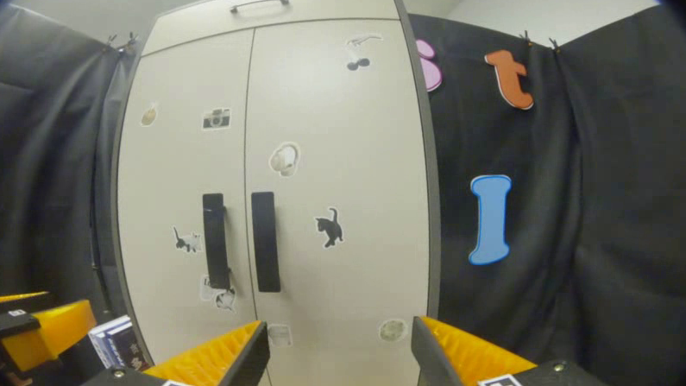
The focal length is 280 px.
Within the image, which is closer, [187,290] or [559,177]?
[187,290]

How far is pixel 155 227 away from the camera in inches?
13.66

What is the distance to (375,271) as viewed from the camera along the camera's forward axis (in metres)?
0.356

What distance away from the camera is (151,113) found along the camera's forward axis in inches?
14.16

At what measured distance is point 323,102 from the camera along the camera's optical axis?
0.373 m

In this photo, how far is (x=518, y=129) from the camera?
75.5 centimetres

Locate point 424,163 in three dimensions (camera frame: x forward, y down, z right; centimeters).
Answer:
(36.9, -4.7, 11.3)

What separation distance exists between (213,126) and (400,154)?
0.273 meters

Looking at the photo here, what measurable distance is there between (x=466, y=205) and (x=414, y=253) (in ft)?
1.541

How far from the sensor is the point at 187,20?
37.8 cm

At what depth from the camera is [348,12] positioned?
39.1cm

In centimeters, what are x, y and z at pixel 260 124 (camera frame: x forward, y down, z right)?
(36.7, -11.0, -11.6)

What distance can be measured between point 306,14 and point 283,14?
0.137 ft

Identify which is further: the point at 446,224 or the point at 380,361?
the point at 446,224

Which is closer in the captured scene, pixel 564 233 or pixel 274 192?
pixel 274 192

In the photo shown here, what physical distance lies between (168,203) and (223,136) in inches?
5.50

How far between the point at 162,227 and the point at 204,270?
99 mm

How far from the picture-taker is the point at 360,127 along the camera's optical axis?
37.1 cm

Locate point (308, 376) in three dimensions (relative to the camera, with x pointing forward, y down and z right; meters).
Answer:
(0.345, 0.328, -0.053)

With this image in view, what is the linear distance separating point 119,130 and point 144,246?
22.8cm

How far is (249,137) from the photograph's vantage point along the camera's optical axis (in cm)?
36.5
